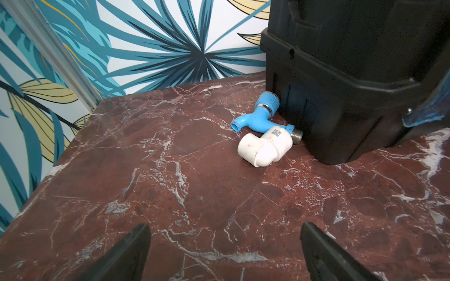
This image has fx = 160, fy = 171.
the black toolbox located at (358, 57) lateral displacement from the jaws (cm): 11 right
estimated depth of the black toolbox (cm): 12
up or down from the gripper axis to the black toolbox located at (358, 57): up
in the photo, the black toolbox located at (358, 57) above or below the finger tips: above
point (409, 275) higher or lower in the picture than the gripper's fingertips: lower
